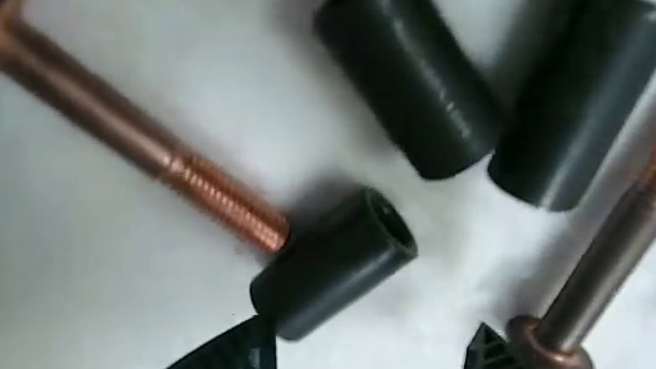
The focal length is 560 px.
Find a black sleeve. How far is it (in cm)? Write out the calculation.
Pixel: (333, 264)
Edge pixels: (259, 313), (399, 214)
Size in the image = sqrt((399 - 259)^2 + (313 - 214)^2) = 171 px
Physical size ≈ 3.7 cm
Depth = focal length * physical size / size in the image = 560 * 3.7 / 171 = 12.1 cm
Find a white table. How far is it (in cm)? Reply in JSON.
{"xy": [20, 306], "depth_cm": 13.8}
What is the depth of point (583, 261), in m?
0.116
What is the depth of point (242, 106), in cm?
10.5
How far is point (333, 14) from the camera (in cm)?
8.2
